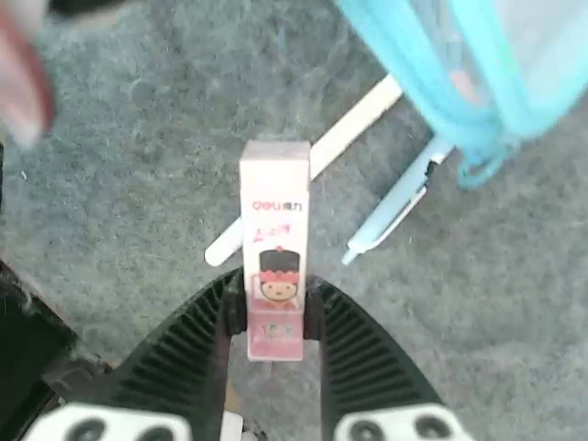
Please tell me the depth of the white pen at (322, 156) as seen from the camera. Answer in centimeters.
22.1 centimeters
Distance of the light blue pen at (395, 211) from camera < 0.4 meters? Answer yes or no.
yes
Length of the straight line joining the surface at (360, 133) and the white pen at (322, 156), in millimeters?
24 millimeters
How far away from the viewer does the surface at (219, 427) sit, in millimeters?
89 millimeters
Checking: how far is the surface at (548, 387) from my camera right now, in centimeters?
28.2 centimeters
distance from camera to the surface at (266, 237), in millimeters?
109 millimeters
